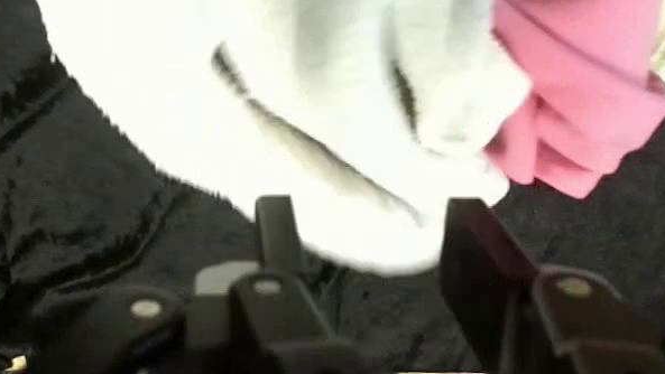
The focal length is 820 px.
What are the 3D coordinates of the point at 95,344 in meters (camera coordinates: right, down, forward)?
(-0.032, 0.021, 0.109)

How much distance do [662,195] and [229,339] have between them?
412 mm

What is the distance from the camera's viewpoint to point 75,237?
19.30 inches

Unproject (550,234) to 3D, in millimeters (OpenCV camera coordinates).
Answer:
(123, 27, 498)

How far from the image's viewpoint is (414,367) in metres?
0.568

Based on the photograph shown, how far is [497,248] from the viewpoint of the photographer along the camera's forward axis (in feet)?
0.488

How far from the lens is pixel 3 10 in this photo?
1.322ft

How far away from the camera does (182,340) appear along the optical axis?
4.66 inches

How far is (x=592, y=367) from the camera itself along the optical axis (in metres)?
0.105

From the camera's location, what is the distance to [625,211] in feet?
1.607

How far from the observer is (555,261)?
1.674 feet

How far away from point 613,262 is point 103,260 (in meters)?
0.304

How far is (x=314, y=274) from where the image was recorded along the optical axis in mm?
517

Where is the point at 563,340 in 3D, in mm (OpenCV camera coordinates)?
(30, 20, 115)
